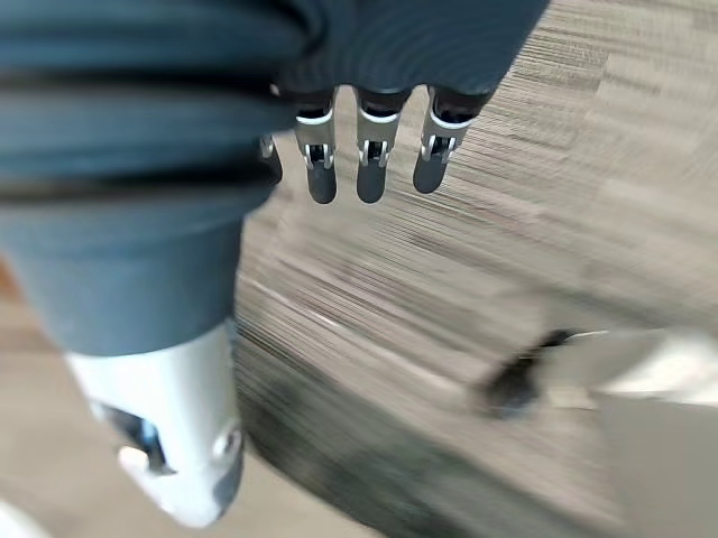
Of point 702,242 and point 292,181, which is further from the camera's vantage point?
point 292,181

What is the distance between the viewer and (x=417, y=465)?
50.2 centimetres

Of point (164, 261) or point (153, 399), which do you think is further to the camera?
point (153, 399)

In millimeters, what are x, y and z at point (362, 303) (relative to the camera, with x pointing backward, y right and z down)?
(-601, 23, 38)

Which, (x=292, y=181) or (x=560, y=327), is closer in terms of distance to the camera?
(x=560, y=327)

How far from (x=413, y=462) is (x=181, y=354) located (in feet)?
1.64

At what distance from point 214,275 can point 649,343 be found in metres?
0.34

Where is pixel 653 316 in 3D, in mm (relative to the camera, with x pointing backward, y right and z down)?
(-462, 417, 48)

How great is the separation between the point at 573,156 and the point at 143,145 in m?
0.65

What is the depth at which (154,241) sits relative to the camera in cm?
6.4

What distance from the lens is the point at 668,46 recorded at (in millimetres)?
529

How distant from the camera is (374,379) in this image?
56.2 cm

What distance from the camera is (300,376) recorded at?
0.61 meters

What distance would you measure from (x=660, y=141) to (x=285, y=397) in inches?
28.63

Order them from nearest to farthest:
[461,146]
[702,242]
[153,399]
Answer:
1. [153,399]
2. [702,242]
3. [461,146]

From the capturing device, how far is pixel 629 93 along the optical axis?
0.53m

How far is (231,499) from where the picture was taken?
176 millimetres

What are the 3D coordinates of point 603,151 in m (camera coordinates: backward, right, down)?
(-0.528, 0.396, -0.204)

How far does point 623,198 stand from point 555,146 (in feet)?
0.43

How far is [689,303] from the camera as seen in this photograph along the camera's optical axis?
453 millimetres

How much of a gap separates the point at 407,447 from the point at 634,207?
49.2cm

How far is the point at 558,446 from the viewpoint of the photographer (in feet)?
1.50

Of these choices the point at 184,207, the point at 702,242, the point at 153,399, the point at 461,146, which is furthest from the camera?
the point at 461,146
